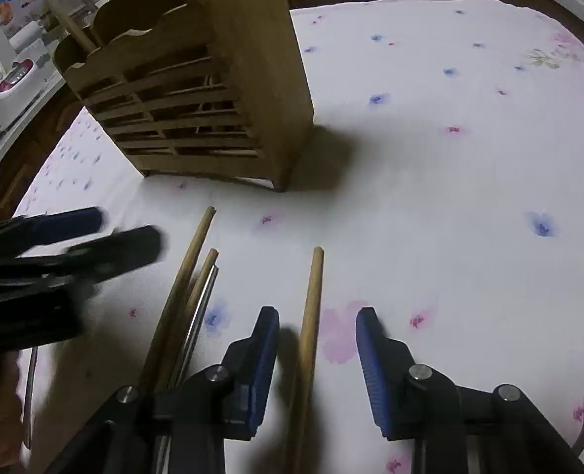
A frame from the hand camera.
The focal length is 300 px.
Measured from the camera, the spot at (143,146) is 19cm away.
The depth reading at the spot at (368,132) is 18cm.
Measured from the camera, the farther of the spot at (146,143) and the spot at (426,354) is the spot at (146,143).
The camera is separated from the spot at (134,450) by 6cm.
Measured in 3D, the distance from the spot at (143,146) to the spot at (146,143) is 1cm.
